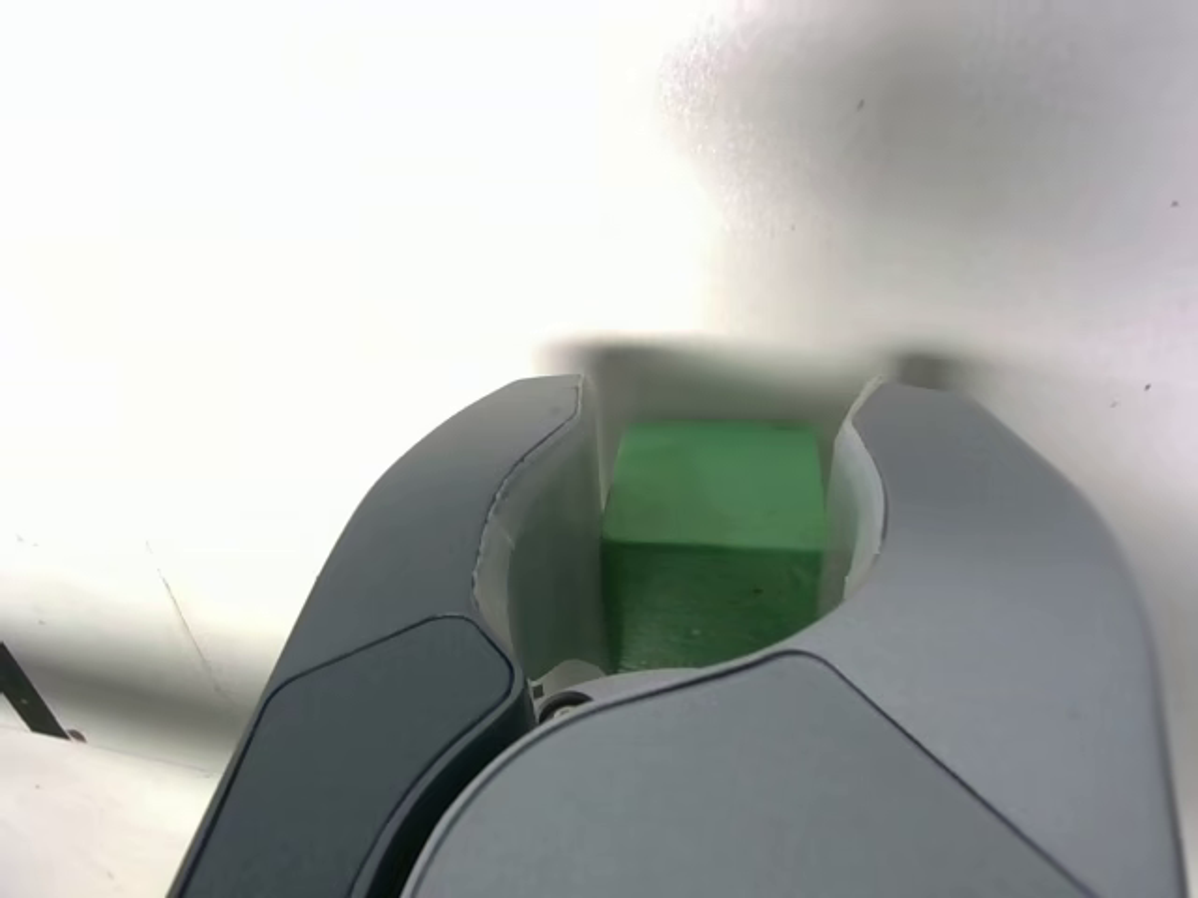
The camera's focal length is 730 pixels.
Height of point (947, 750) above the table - 10.2cm
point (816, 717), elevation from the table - 10.0cm
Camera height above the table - 13.9cm
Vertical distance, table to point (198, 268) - 0.0cm
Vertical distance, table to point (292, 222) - 0.0cm
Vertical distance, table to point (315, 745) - 10.6cm
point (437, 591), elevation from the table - 8.7cm
